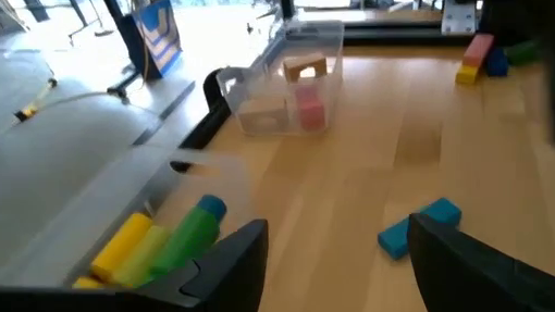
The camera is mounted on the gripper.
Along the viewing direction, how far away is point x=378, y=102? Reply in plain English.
The camera sees point x=378, y=102 at a depth of 48.2 cm.

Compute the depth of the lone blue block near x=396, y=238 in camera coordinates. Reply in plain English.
The image puts the lone blue block near x=396, y=238 at a depth of 29.5 cm.

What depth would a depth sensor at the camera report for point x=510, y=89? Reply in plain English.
In this image, the depth of point x=510, y=89 is roughly 45.2 cm.

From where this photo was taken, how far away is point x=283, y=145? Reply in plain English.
In camera coordinates, point x=283, y=145 has a depth of 44.6 cm.

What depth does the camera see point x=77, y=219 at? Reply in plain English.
The camera sees point x=77, y=219 at a depth of 31.7 cm.

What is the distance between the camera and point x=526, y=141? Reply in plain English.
The camera sees point x=526, y=141 at a depth of 37.4 cm.

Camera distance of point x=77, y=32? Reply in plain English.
Point x=77, y=32 is at a depth of 363.3 cm.

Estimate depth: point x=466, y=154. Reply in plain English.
In this image, the depth of point x=466, y=154 is roughly 37.6 cm.

